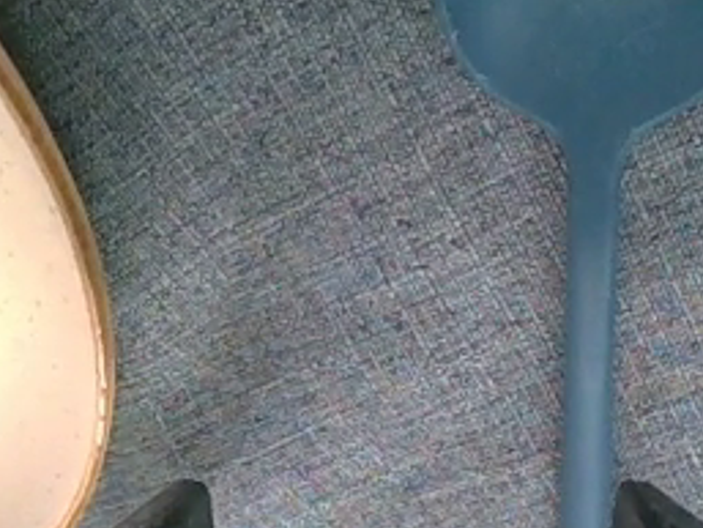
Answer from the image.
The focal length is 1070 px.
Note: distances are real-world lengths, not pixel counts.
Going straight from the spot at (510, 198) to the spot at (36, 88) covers 7cm.
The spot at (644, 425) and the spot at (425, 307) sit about 4cm from each other.
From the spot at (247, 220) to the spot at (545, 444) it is 6cm.
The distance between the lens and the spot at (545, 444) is 18cm.
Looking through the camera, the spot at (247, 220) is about 17cm away.
